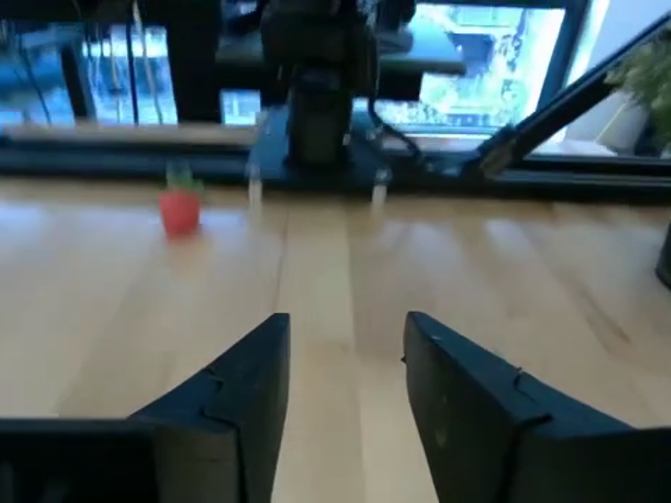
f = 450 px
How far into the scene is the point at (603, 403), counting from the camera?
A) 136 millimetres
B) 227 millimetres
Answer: B)
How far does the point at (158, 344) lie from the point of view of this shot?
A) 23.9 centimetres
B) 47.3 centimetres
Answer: A)
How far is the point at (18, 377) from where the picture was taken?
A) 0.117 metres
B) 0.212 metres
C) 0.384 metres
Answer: B)
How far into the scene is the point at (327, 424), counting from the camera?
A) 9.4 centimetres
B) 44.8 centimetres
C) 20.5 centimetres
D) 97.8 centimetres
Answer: C)
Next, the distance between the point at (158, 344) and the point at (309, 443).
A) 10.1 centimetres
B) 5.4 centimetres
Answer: A)
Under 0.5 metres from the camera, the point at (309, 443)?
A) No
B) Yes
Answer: B)
